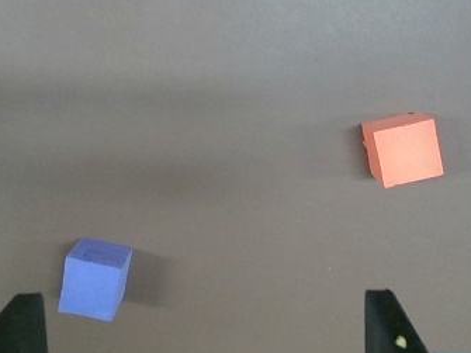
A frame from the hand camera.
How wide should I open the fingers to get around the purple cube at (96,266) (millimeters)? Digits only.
63
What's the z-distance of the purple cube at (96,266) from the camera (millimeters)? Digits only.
566
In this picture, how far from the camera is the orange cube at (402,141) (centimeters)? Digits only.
53.8
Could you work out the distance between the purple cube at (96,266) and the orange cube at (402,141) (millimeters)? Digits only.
339
